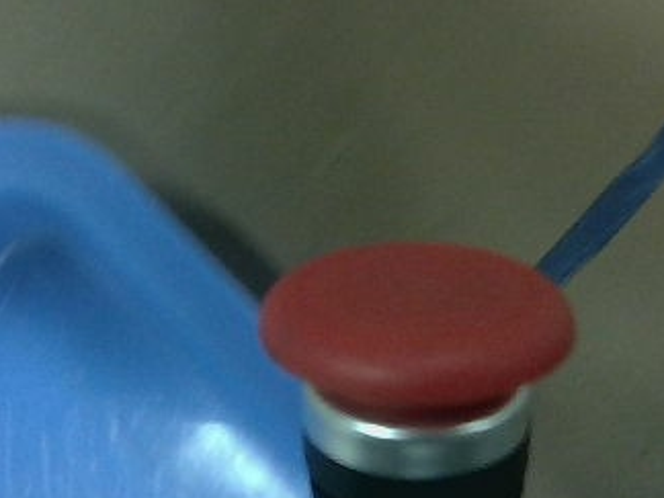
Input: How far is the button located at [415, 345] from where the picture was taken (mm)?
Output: 117 millimeters
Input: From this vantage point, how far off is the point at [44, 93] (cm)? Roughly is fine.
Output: 25 centimeters
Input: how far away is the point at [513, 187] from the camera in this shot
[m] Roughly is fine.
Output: 0.26 meters
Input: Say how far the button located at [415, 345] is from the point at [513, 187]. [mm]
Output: 148 millimeters
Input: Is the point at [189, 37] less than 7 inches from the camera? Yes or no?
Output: no
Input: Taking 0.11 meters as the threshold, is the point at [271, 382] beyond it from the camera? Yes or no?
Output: yes
